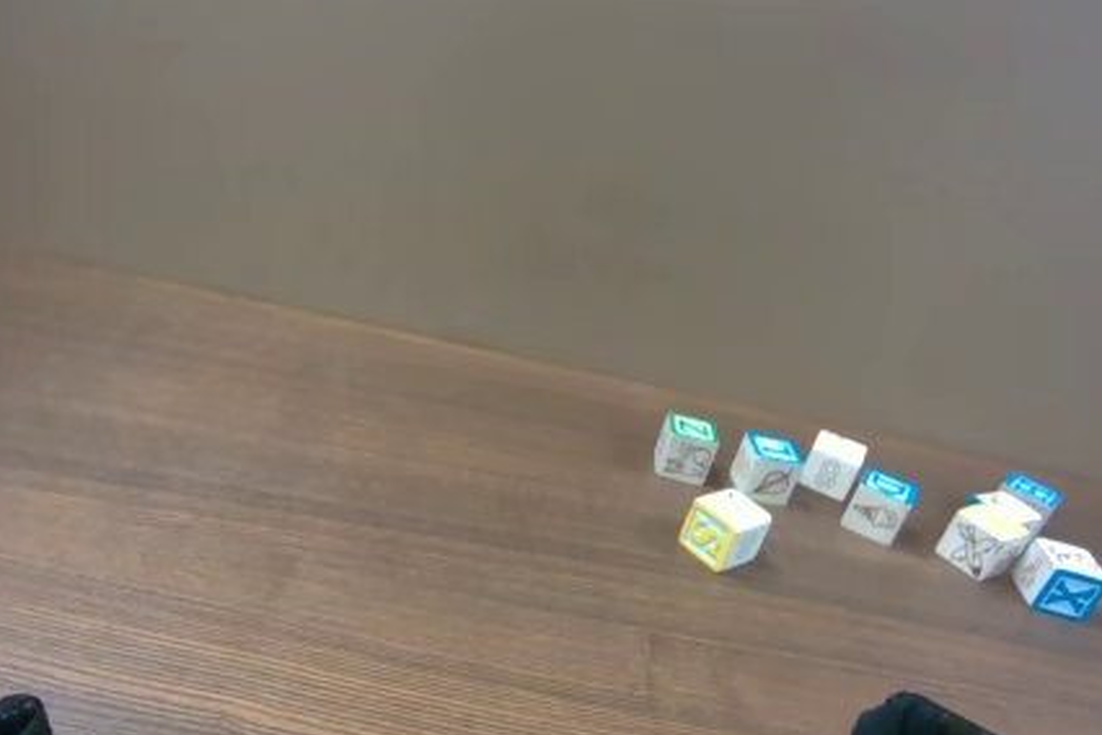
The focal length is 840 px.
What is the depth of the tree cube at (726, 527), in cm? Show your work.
Physical size ≈ 4.0 cm
Opposite edges: (703, 560), (748, 497)
Apparent size = sqrt((748 - 703)^2 + (560 - 497)^2) = 77 px
Distance from the camera = focal length * physical size / apparent size = 840 * 4.0 / 77 = 43.6 cm
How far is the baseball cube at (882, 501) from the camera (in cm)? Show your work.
Physical size ≈ 3.8 cm
Opposite edges: (866, 534), (895, 476)
Apparent size = sqrt((895 - 866)^2 + (534 - 476)^2) = 65 px
Distance from the camera = focal length * physical size / apparent size = 840 * 3.8 / 65 = 49.1 cm
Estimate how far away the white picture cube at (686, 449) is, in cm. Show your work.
Physical size ≈ 3.9 cm
Opposite edges: (677, 480), (696, 418)
Apparent size = sqrt((696 - 677)^2 + (480 - 418)^2) = 65 px
Distance from the camera = focal length * physical size / apparent size = 840 * 3.9 / 65 = 50.4 cm
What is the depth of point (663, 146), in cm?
54.9
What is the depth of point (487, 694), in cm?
33.1
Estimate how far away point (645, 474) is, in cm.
51.1
